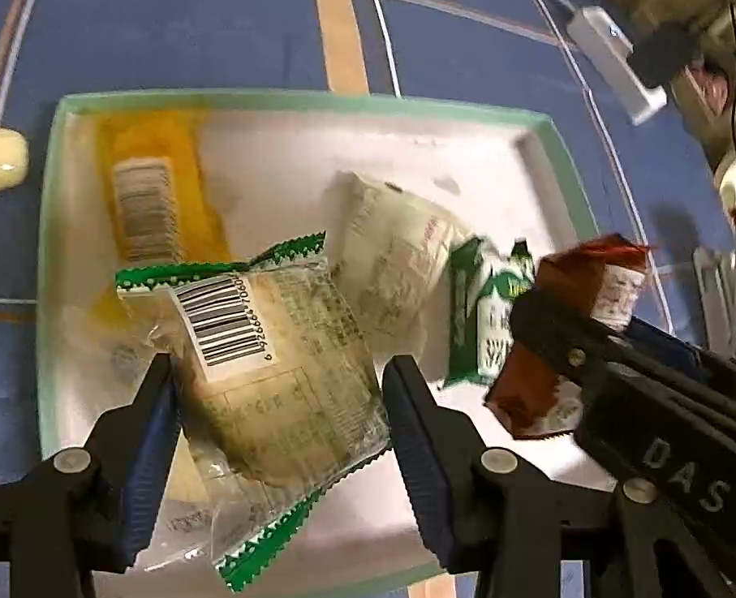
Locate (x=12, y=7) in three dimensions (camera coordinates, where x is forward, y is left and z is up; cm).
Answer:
(21.2, 21.6, 17.9)

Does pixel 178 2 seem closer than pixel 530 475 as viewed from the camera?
No

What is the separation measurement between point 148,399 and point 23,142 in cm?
17.7

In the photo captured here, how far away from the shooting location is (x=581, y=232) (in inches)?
11.46

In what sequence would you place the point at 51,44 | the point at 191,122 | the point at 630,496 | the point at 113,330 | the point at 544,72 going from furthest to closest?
1. the point at 544,72
2. the point at 51,44
3. the point at 191,122
4. the point at 113,330
5. the point at 630,496

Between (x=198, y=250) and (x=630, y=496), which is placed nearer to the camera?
(x=630, y=496)

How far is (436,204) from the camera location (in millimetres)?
255

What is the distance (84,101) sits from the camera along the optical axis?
18.9 centimetres

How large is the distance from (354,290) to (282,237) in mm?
44

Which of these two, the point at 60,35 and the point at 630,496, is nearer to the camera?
the point at 630,496

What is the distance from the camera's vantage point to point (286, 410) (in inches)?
3.82

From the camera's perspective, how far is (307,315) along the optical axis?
0.365ft

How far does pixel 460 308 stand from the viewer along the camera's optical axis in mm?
247

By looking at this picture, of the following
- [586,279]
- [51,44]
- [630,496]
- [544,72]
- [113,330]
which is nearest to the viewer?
[630,496]

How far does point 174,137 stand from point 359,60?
15.5cm

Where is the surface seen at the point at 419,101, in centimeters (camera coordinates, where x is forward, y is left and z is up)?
(26.1, -3.1, 10.8)

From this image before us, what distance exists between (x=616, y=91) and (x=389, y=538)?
418 mm

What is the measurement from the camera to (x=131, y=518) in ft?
0.227

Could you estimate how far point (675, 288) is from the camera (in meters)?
0.349

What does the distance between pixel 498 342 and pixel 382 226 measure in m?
0.079

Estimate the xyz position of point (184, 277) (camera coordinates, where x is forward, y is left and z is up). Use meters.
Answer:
(0.112, 0.043, 0.005)

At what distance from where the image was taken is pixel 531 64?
1.187 ft

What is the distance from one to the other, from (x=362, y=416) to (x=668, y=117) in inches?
20.29
